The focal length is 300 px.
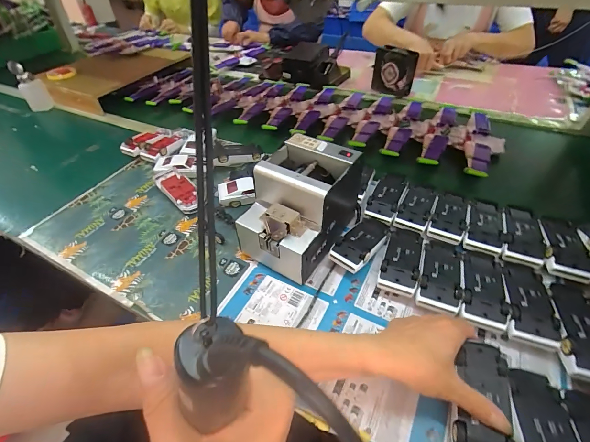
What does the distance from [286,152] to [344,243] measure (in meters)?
0.18

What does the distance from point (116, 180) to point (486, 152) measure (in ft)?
2.75

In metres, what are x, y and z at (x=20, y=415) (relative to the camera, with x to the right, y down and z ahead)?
(-0.218, 0.155, 0.227)

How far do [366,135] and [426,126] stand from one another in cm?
16.2

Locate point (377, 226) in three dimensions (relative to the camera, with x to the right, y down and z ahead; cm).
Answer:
(14.1, 0.9, 52.4)

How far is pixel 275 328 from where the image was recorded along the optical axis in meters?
0.33

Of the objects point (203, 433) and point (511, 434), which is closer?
point (203, 433)

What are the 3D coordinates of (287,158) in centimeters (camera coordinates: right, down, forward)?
(-1.4, -10.4, 50.6)

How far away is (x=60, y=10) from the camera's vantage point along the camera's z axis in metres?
1.64

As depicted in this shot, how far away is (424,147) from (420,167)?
0.05 meters

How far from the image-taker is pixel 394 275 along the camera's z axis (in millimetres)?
435

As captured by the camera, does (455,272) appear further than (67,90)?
No

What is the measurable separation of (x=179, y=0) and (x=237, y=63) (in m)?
1.12

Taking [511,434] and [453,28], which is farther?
[453,28]

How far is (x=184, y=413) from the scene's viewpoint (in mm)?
166

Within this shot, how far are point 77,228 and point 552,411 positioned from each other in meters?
0.77

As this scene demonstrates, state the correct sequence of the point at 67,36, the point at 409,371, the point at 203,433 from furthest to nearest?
the point at 67,36
the point at 409,371
the point at 203,433

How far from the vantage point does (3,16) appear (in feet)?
5.01

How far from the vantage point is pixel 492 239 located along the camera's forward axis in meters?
0.48

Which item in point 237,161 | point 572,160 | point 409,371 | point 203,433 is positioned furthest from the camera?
point 572,160

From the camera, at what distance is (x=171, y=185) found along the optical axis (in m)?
0.61

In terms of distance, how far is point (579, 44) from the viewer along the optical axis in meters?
1.06

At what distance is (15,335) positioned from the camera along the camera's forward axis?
238mm
